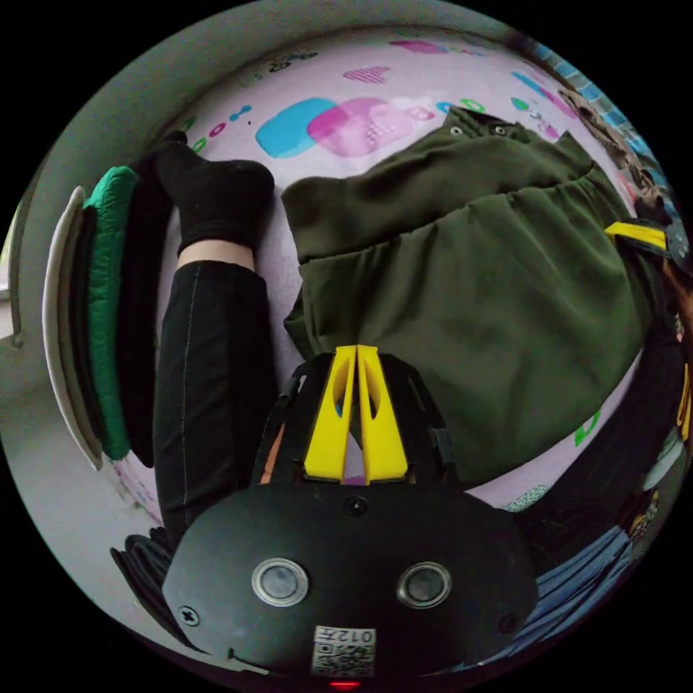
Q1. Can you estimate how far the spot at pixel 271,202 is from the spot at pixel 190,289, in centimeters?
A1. 16.9 centimeters

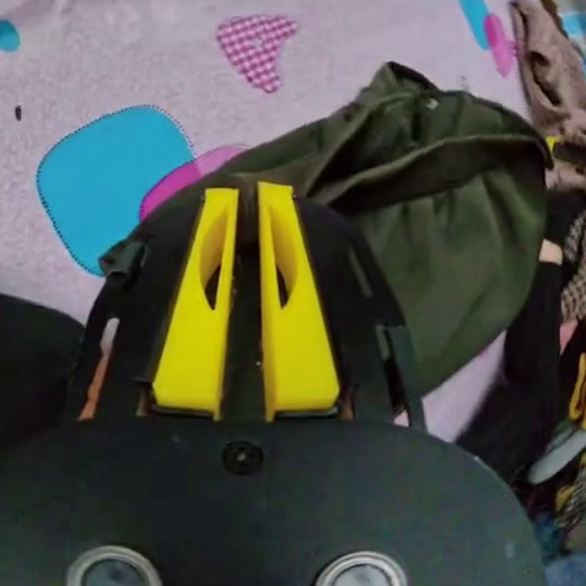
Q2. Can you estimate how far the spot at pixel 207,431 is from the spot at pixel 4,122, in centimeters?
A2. 29.6 centimeters

